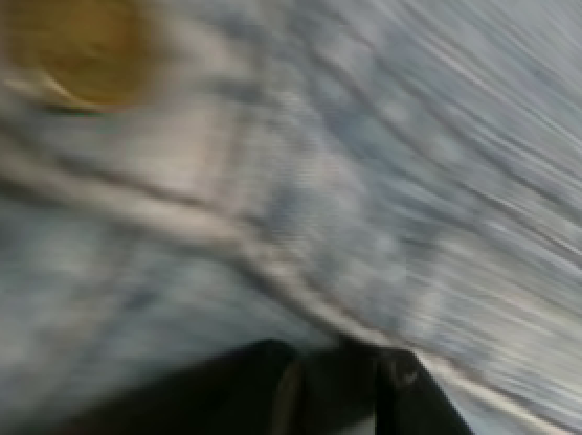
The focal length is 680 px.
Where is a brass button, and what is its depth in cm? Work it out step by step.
Position in the image: (76, 5)
Edges: (5, 25), (151, 25)
Size in the image = 151 − 5 = 146 px
Physical size ≈ 1.7 cm
Distance = focal length × physical size ÷ size in the image = 680 × 1.7 ÷ 146 = 7.9 cm
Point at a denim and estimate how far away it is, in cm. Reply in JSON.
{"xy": [564, 136], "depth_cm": 13.8}
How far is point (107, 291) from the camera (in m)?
0.086
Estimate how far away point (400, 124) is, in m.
0.113
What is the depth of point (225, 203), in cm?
9.3
